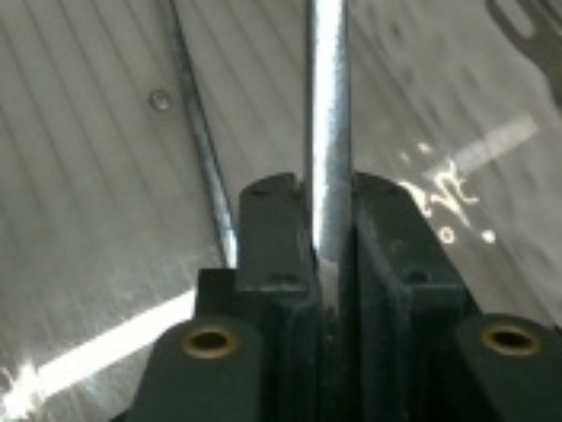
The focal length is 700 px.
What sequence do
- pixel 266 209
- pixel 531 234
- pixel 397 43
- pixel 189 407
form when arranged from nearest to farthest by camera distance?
pixel 189 407
pixel 266 209
pixel 531 234
pixel 397 43

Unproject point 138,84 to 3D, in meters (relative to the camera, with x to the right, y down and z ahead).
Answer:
(-0.046, -0.041, 0.221)

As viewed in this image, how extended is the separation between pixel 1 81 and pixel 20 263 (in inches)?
2.45

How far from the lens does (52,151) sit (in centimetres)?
21.1

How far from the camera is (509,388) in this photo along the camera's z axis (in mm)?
65

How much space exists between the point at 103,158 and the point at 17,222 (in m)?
0.032

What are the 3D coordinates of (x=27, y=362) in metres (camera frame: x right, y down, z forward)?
(-0.069, 0.041, 0.187)

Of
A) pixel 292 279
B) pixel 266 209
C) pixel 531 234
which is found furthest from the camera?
pixel 531 234

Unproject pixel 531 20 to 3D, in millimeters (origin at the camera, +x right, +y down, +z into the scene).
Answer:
(58, -44, 159)

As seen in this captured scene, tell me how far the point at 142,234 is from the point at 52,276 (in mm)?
28

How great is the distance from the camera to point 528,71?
16.7cm

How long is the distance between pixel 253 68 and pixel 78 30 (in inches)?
2.37

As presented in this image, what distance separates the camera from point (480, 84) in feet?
0.616

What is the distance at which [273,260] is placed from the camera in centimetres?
8.8

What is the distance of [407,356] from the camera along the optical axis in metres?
0.078

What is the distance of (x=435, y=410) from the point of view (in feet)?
0.254

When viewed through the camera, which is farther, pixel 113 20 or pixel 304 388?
pixel 113 20

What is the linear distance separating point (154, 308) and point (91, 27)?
0.323ft

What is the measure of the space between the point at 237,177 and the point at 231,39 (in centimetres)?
5.0

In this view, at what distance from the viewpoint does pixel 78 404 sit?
18.3cm

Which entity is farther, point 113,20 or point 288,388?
point 113,20

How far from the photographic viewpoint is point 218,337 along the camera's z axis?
0.244 feet
